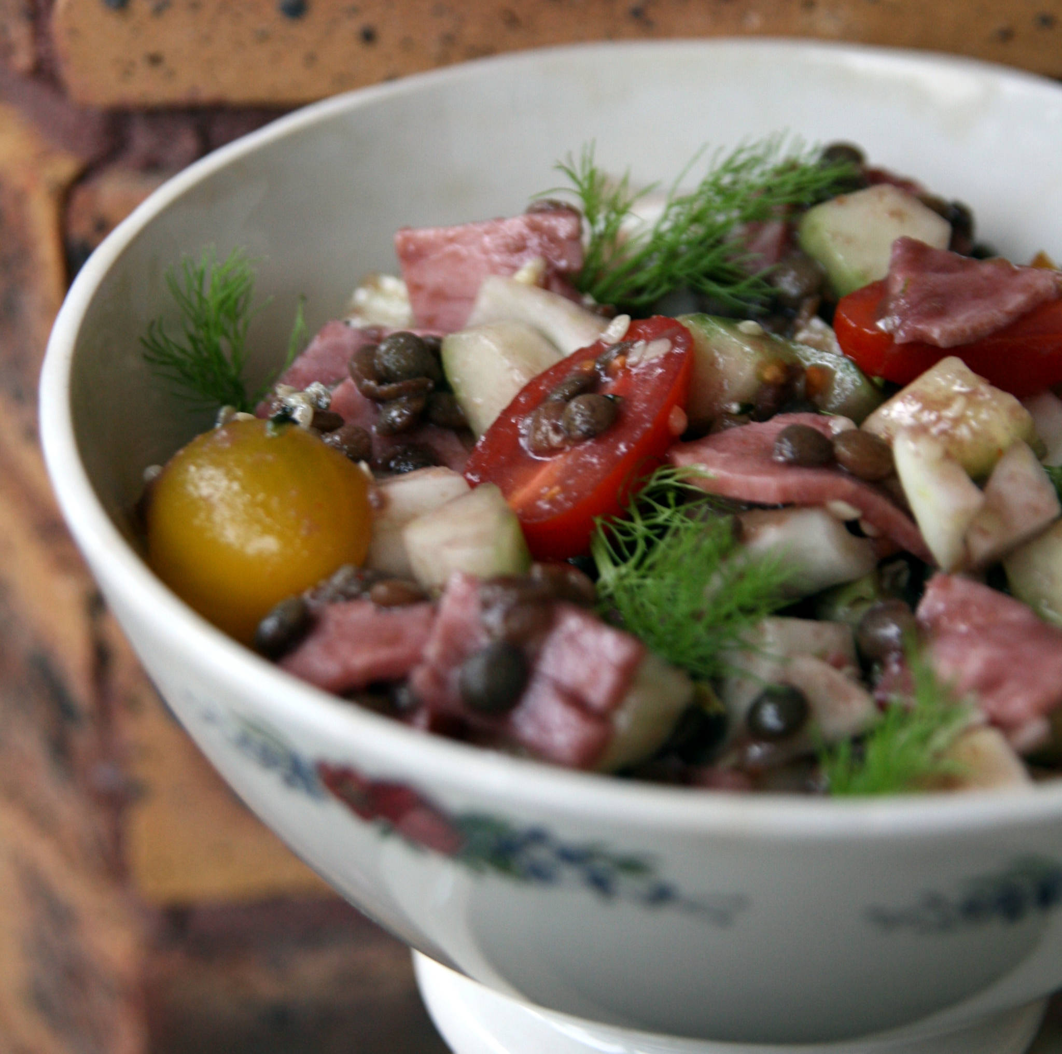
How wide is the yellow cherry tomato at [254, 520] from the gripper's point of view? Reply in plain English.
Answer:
About 2.6cm, judging by the image.
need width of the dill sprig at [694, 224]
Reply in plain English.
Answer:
roughly 1.9cm
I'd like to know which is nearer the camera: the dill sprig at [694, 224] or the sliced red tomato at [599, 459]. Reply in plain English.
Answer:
The sliced red tomato is closest.
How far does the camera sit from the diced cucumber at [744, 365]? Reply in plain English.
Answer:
It's 21.5cm away.
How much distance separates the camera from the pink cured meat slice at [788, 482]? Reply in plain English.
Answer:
That's 19.9cm.
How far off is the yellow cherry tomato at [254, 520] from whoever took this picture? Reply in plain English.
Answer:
That's 20.0cm.
